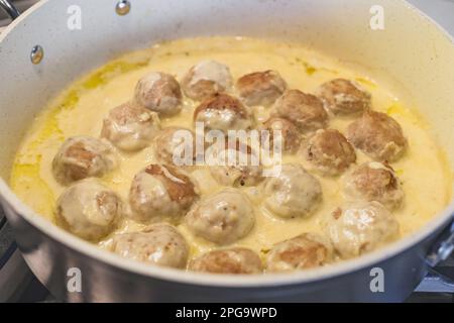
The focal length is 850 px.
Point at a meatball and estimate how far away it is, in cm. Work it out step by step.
Pixel: (153, 246)
Edges: (113, 242), (189, 248)
Span in the image = √((189 - 113)² + (248 - 242)²) = 76 px
Actual span ≈ 4.3 cm
Distance from the camera = focal length × actual span / span in the image = 850 × 4.3 / 76 = 48.1 cm
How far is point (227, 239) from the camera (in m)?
0.505
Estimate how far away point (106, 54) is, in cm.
64.9
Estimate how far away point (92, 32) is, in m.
0.633
